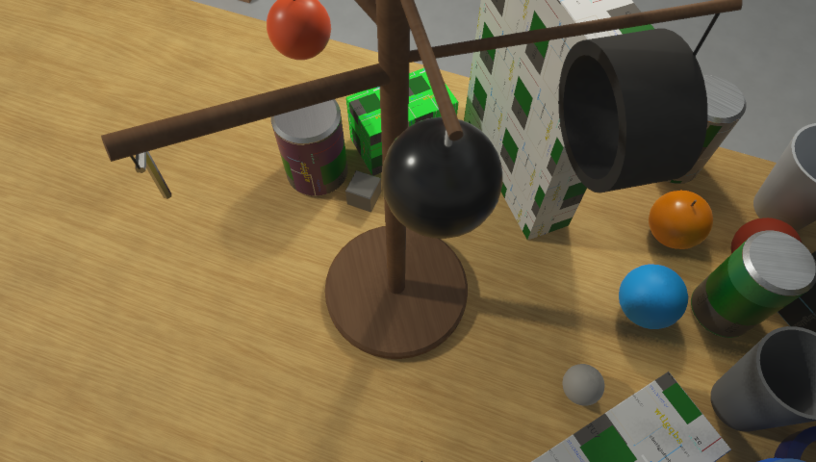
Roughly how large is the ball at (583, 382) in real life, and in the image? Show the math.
Real size: about 3.8 cm
Opposite edges: (583, 364), (583, 404)
Apparent size = 404 - 364 = 40 px
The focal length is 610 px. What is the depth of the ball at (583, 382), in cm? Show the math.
Distance = focal length * real size / apparent size = 610 * 3.8 / 40 = 58.0 cm
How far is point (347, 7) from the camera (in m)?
1.851
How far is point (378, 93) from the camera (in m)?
0.698
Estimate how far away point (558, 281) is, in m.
0.672
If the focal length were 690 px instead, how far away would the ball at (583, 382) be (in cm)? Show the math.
Distance = focal length * real size / apparent size = 690 * 3.8 / 40 = 65.5 cm
